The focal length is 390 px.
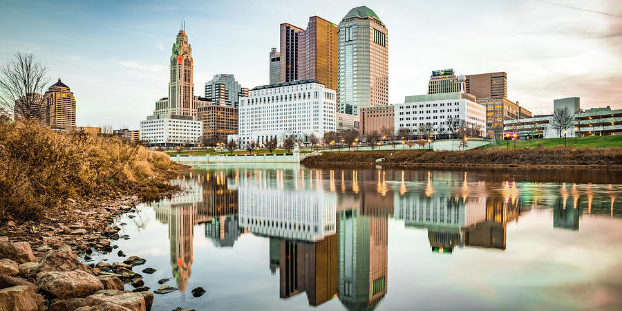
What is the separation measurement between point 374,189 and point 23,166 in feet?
75.7

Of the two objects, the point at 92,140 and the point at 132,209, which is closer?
the point at 132,209

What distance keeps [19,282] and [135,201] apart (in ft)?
53.6

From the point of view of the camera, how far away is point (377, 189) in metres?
30.7

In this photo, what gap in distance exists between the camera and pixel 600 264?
33.9 ft

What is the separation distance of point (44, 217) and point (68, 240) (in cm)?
268

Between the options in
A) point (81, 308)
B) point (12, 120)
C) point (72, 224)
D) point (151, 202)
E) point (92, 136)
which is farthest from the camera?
point (92, 136)

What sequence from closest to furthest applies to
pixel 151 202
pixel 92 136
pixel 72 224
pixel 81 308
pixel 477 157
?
pixel 81 308
pixel 72 224
pixel 151 202
pixel 92 136
pixel 477 157

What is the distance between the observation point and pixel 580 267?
1002 cm

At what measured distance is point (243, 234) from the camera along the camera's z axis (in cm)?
1445

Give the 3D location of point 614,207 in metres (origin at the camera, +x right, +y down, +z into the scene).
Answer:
(15.68, 2.69, 20.34)

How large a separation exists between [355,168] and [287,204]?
4891cm

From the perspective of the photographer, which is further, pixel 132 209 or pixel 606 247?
pixel 132 209

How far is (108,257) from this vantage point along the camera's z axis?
10.9 metres

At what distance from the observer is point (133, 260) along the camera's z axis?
1063cm

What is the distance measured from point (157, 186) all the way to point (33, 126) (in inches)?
470

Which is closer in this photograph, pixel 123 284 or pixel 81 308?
pixel 81 308

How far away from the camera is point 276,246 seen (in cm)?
1252

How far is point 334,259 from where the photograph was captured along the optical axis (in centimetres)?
1093

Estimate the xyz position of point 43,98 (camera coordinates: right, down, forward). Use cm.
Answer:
(-2142, -456, 3153)

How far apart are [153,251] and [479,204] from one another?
55.3 ft

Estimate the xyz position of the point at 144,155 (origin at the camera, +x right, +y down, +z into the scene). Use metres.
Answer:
(-19.21, -0.04, 45.56)

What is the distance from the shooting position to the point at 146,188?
1051 inches
